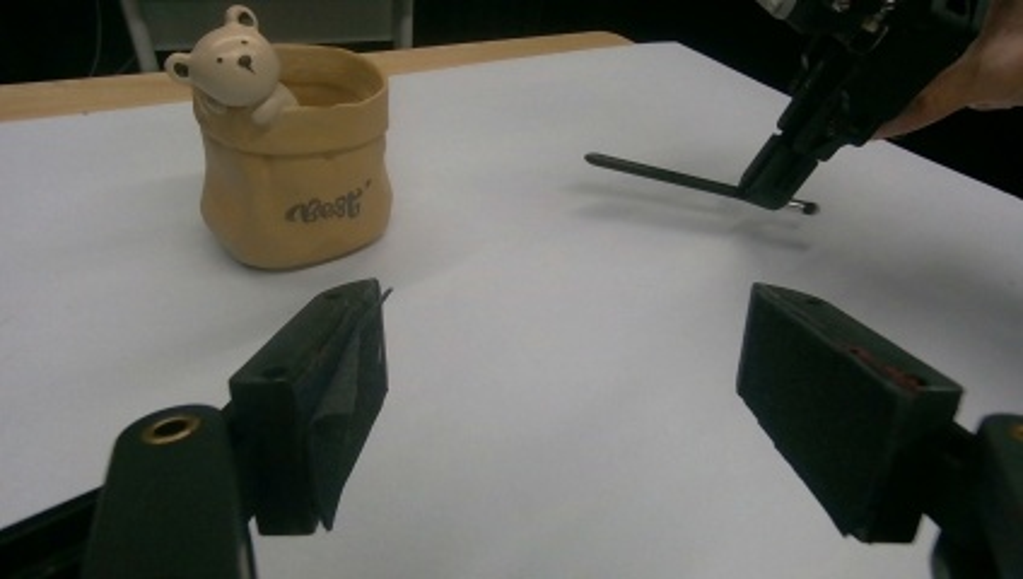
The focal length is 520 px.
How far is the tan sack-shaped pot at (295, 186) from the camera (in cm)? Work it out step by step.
Actual size ≈ 9.4 cm
Opposite edges: (269, 44), (321, 262)
Apparent size = √((321 − 269)² + (262 − 44)²) = 224 px
Distance = focal length × actual size / apparent size = 520 × 9.4 / 224 = 21.8 cm
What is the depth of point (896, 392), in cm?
6.6
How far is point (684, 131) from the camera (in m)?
0.439
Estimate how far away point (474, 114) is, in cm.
39.4
